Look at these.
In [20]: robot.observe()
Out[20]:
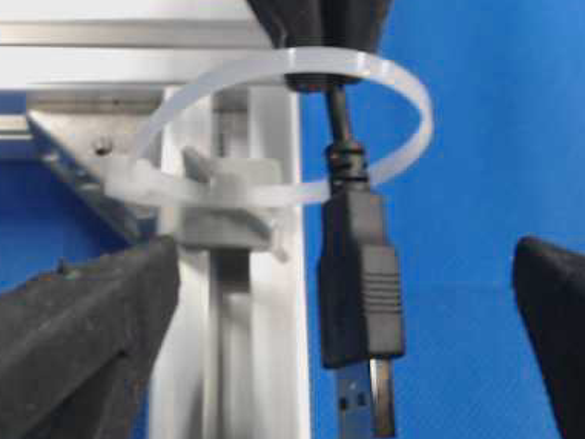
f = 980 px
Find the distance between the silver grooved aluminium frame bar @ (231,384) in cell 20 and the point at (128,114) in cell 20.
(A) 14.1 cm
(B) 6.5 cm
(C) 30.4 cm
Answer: (B)
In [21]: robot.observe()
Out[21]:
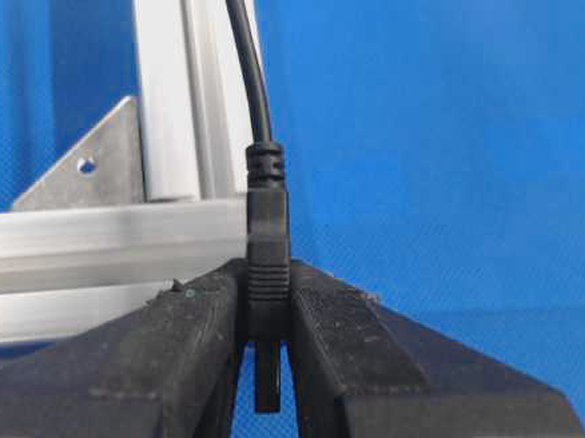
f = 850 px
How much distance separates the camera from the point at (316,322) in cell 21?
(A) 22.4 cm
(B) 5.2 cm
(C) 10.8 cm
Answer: (C)
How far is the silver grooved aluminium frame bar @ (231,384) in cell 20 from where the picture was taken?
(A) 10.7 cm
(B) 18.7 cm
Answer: (B)
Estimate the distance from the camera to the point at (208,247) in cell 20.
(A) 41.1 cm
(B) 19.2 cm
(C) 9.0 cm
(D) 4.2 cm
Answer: (B)
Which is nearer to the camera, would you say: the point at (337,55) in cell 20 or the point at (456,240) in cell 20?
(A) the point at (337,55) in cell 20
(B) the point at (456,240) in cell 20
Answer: (A)
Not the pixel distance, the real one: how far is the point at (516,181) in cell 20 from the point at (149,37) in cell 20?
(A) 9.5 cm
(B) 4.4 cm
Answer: (A)
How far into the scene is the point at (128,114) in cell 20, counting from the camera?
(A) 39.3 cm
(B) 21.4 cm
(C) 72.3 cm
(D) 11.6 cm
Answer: (B)
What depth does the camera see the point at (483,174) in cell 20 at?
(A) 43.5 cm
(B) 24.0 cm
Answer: (B)
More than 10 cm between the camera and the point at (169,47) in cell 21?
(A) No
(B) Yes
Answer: (B)
